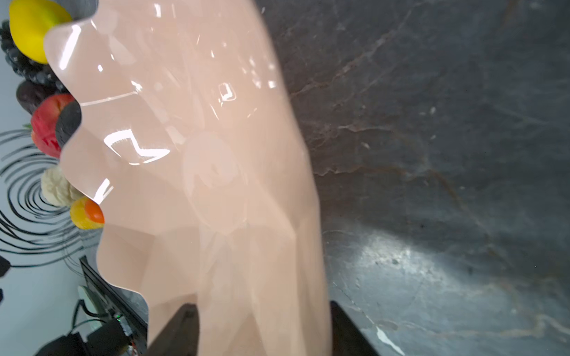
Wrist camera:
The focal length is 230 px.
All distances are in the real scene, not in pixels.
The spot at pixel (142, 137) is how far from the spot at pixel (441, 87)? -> 20.1 cm
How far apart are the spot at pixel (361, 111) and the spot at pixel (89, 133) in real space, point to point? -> 21.6 cm
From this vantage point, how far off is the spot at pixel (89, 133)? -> 18.5 cm
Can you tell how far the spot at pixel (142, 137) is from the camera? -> 18.7 cm
